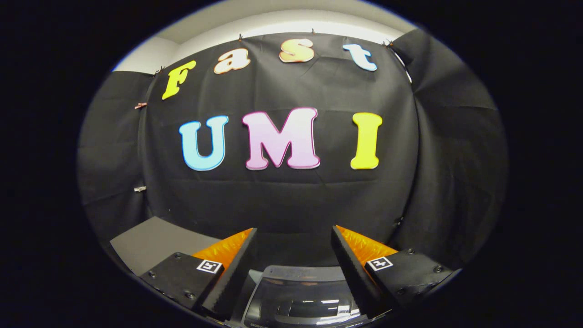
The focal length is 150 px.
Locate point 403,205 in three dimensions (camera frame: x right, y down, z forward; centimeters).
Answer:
(70.6, 28.3, 73.7)

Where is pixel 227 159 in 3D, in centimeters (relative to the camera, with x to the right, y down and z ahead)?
(-34.4, -4.5, 67.9)

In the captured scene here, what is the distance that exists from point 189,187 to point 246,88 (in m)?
0.720

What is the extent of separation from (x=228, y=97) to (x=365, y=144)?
29.08 inches

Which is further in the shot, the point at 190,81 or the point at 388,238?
the point at 388,238

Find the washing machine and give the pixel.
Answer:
(303,296)

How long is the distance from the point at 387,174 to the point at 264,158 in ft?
2.164

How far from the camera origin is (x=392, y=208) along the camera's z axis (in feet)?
2.426

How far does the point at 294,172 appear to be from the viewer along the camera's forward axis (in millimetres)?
694

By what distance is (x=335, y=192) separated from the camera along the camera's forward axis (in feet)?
2.342

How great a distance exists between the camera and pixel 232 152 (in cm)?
67.2

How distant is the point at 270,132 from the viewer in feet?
2.142

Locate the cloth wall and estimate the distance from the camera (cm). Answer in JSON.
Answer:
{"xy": [282, 200], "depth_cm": 72.5}

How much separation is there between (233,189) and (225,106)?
0.497 meters

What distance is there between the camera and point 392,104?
2.005 ft

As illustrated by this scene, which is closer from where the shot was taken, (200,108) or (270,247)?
(200,108)

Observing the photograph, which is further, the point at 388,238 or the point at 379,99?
the point at 388,238

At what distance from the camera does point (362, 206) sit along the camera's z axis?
0.730 meters

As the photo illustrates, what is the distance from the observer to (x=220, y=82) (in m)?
0.579
